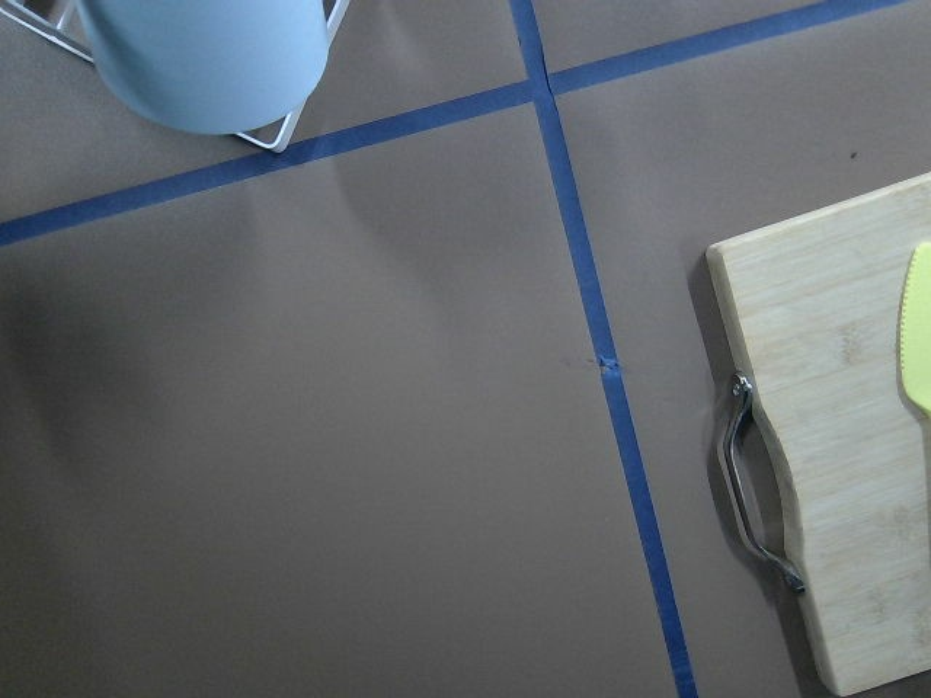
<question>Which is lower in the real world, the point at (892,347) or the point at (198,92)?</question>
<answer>the point at (892,347)</answer>
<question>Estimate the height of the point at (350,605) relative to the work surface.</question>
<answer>0 mm</answer>
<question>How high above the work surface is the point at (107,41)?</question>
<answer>116 mm</answer>
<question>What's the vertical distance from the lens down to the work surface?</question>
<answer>312 mm</answer>
